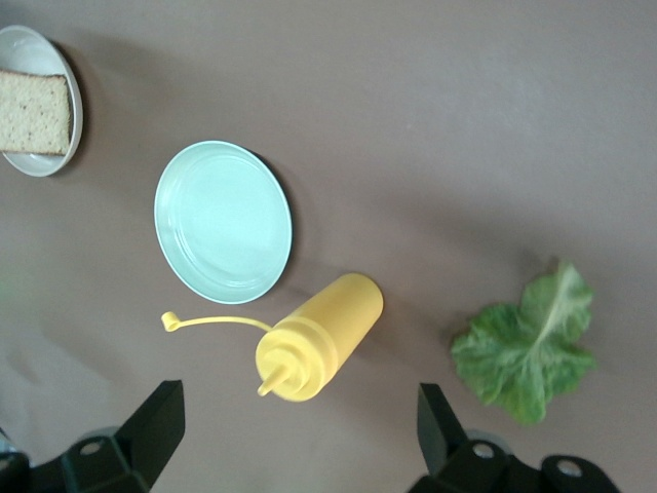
- Is the end effector positioned to the right of the leaf?
(A) Yes
(B) No
- B
- in the frame, does the yellow bottle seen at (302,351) sit left or right of the leaf?
(A) right
(B) left
- B
